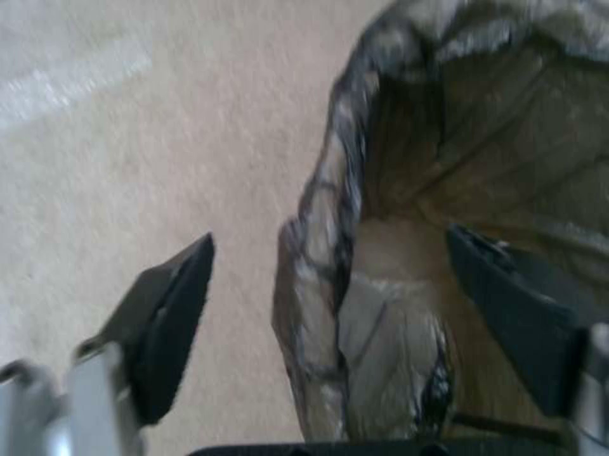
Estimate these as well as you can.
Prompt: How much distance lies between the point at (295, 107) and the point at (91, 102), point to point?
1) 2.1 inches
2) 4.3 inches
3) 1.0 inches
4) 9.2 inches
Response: 4

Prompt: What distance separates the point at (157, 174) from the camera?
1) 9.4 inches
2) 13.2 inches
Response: 2

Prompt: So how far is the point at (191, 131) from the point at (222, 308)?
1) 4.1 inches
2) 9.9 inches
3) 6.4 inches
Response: 3

